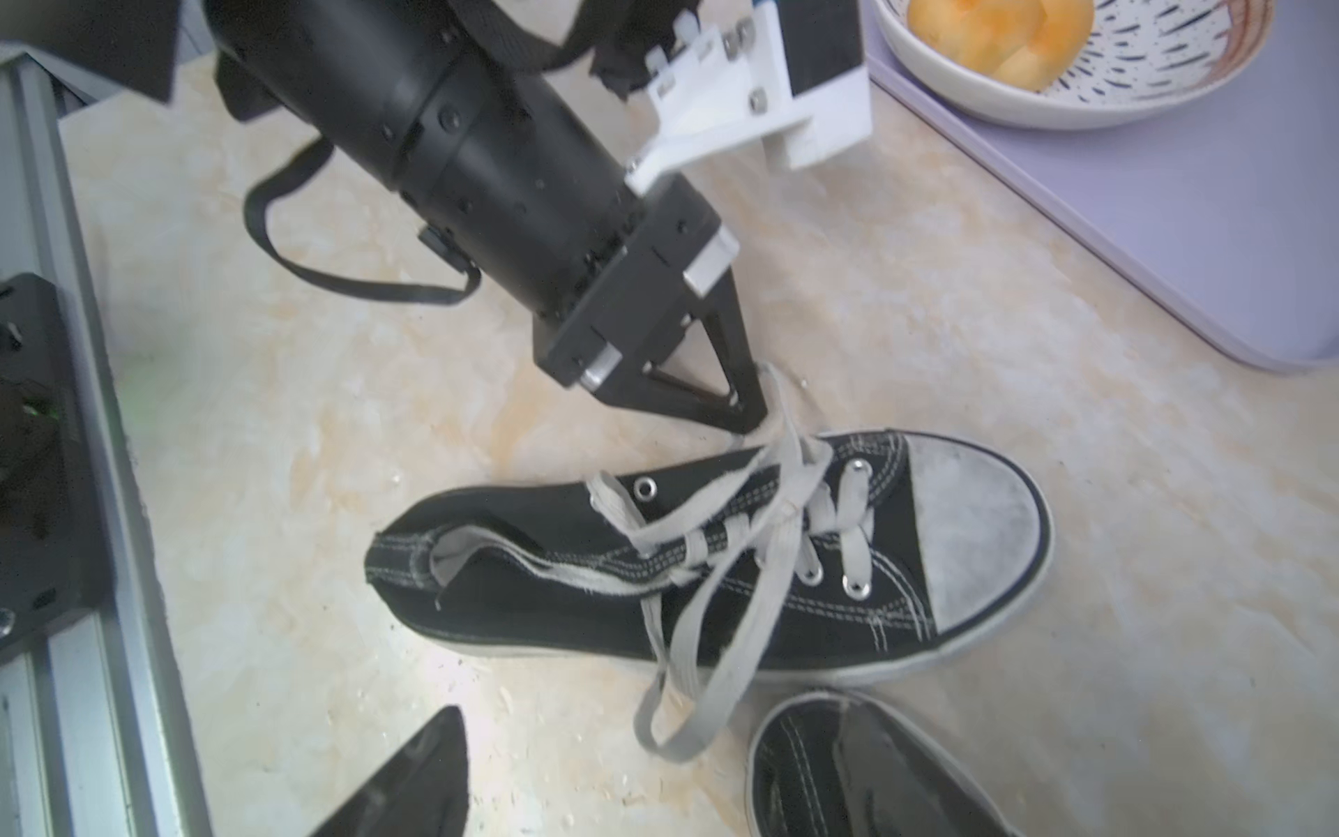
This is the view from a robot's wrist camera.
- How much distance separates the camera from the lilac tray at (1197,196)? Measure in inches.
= 9.5
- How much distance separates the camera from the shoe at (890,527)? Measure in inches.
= 7.0
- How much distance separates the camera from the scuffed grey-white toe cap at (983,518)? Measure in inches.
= 7.0
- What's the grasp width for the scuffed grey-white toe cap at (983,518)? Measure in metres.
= 0.050
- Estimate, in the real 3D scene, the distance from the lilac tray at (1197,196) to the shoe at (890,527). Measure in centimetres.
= 24.8
